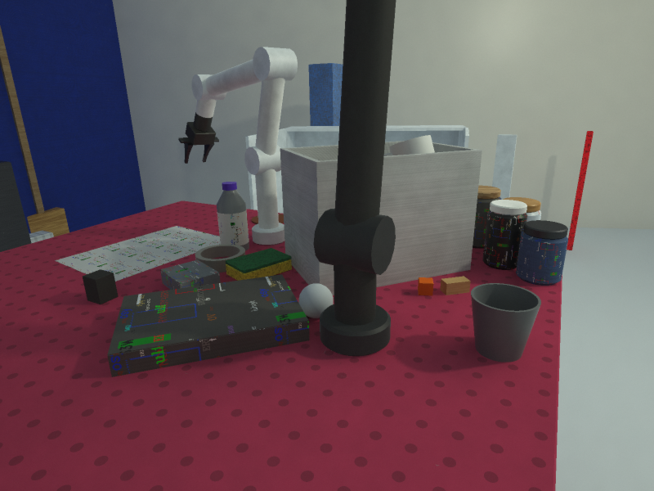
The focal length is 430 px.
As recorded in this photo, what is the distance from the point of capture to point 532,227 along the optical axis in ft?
2.374

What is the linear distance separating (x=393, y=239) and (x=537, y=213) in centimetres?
42.5

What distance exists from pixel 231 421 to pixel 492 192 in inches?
26.68

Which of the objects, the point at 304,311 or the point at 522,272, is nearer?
the point at 304,311

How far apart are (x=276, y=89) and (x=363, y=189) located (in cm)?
43.0

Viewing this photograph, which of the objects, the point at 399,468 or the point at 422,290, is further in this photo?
the point at 422,290

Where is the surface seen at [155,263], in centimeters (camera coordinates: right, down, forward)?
(-34.4, 3.5, 86.6)

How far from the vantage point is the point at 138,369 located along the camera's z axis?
520 mm

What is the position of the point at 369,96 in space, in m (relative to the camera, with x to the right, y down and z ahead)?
(0.047, -0.165, 0.477)

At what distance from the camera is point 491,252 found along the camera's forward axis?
31.50 inches

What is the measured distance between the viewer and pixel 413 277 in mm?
762

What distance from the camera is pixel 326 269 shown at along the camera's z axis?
0.693m

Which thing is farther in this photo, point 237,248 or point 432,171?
point 237,248

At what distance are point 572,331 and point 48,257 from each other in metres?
2.223

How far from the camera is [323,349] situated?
563 mm

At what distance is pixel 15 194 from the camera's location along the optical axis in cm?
174.0

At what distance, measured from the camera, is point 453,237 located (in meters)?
0.769
